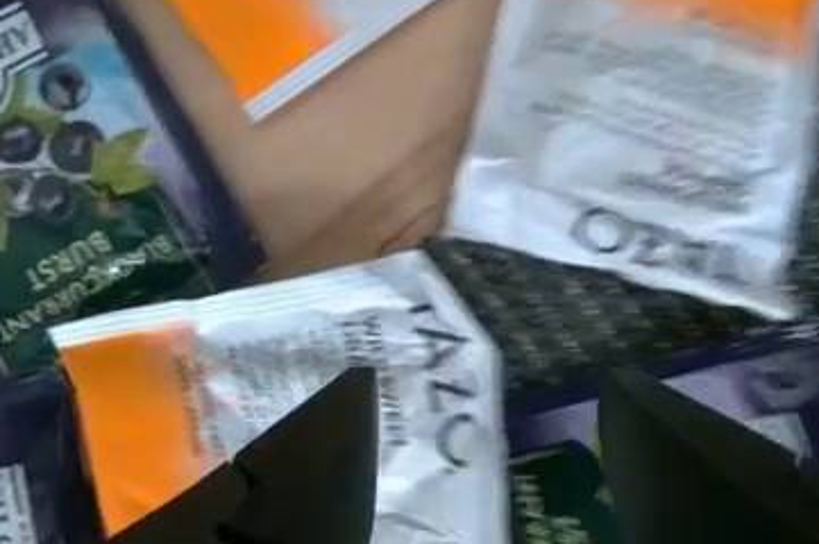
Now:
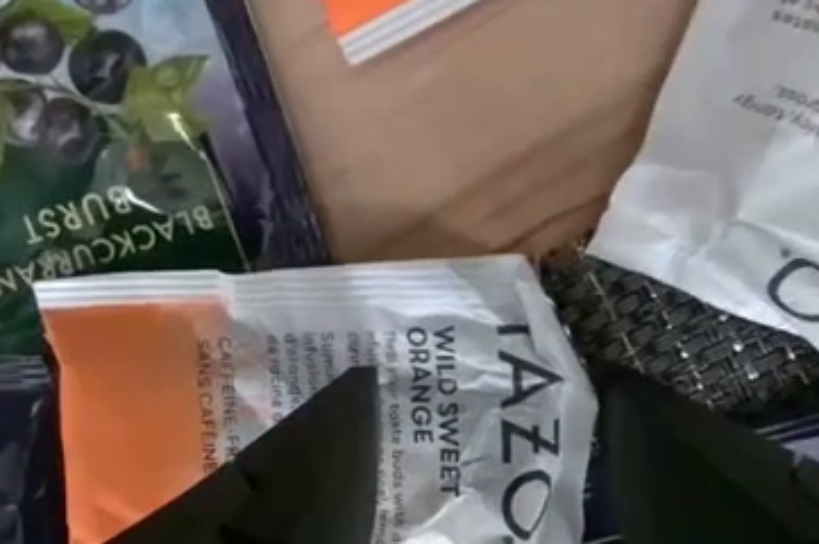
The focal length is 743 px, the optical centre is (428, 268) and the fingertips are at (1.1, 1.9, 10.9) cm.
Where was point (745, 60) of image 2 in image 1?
[529, 79]
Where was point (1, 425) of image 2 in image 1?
[30, 426]
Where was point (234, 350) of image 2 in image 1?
[205, 359]
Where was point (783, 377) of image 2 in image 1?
[623, 311]
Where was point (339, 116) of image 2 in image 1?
[251, 161]
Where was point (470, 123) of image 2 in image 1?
[347, 154]
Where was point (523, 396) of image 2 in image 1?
[440, 358]
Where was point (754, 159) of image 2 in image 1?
[548, 144]
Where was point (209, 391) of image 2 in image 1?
[190, 393]
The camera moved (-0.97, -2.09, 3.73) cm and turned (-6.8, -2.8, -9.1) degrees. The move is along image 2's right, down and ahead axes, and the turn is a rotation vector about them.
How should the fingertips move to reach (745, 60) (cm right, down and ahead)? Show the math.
Same point in image 1: (529, 79)
Lens distortion: small
With the camera's turn undone = (529, 79) rotated by (6.8, 2.8, 9.1) degrees = (608, 2)
Disparity in x = 608 - 745 = -137 px
Pixels from centre = 608 - 428 = 180 px
Depth = (focal length · move right - pixels from centre · move ahead) / disparity = (743 · (-0.97) - 180 · 3.73) / (-137) = (-720.71 - 671.4) / (-137) = -1392.11 / (-137) = 10.2 cm
Right of the camera = (x - centre x) · depth / focal length = (745 - 428) · 10.2 / 743 = 4.4 cm
Down from the camera = (y - centre y) · depth / focal length = (60 - 268) · 10.2 / 743 = -2.9 cm
Offset = (right, down, depth) - fingertips = (4.4, -2.9, 10.2) - (1.1, 1.9, 10.9) = (3.3, -4.8, -0.7) cm
Between the fingers? no
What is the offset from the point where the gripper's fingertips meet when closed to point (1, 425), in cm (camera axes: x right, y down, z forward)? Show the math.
Same point in image 1: (30, 426)
Lens distortion: small
With the camera's turn undone = (30, 426) rotated by (6.8, 2.8, 9.1) degrees = (68, 274)
Disparity in y = 274 - 425 = -151 px
Pixels from centre = 274 - 268 = 6 px
Depth = (focal length · move down - pixels from centre · move ahead) / disparity = (743 · (-2.09) - 6 · 3.73) / (-151) = (-1552.87 - 22.38) / (-151) = -1575.25 / (-151) = 10.4 cm
Right of the camera = (x - centre x) · depth / focal length = (1 - 428) · 10.4 / 743 = -6.0 cm
Down from the camera = (y - centre y) · depth / focal length = (425 - 268) · 10.4 / 743 = 2.2 cm
Offset = (right, down, depth) - fingertips = (-6.0, 2.2, 10.4) - (1.1, 1.9, 10.9) = (-7.1, 0.3, -0.5) cm
Between the fingers? no
